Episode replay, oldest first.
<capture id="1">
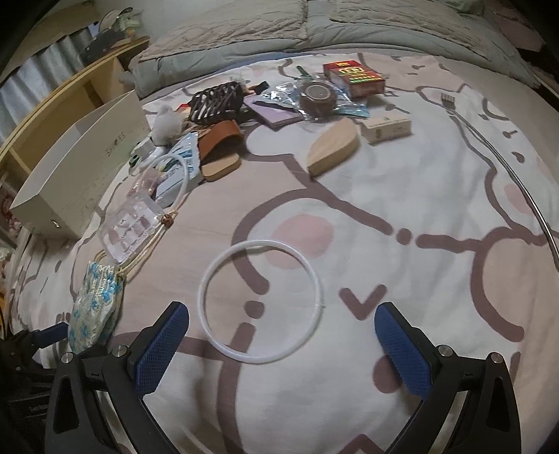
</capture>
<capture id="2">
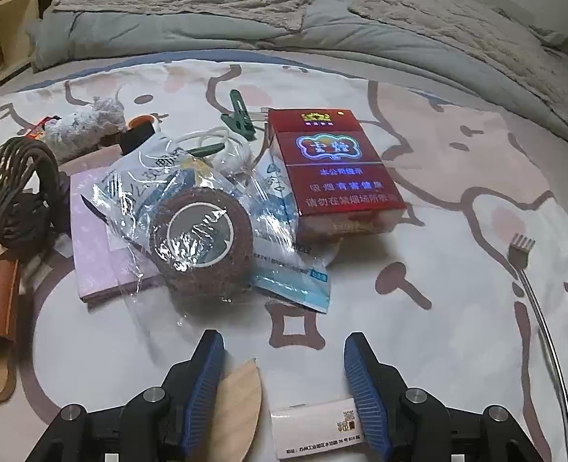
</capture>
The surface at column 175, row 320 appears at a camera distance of 121 mm.
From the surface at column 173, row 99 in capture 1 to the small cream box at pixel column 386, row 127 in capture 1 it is 529 mm.
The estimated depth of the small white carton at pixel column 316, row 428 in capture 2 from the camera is 87 mm.
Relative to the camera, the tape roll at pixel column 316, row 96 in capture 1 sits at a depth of 222 mm.
